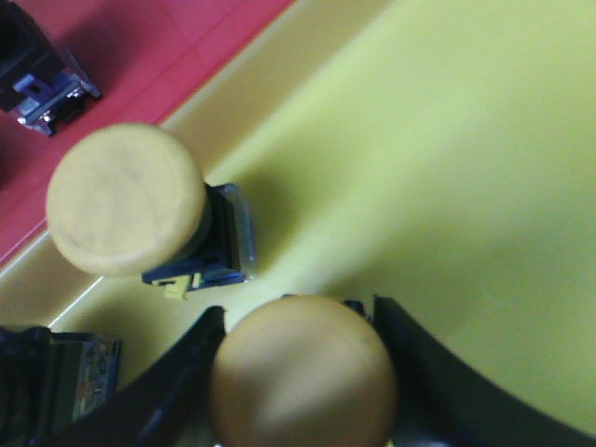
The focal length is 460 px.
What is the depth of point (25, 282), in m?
0.166
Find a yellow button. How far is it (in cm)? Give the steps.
Position in the image: (125, 205)
Edge pixels: (49, 229), (199, 169)
Size in pixels = sqrt((199 - 49)**2 + (229 - 169)**2) = 162 px
Actual size ~ 3.8 cm
Distance = focal length * actual size / size in pixels = 460 * 3.8 / 162 = 10.8 cm
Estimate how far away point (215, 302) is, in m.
0.176
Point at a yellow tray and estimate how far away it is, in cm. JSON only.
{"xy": [404, 143], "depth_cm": 18.0}
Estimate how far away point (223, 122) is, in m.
0.179
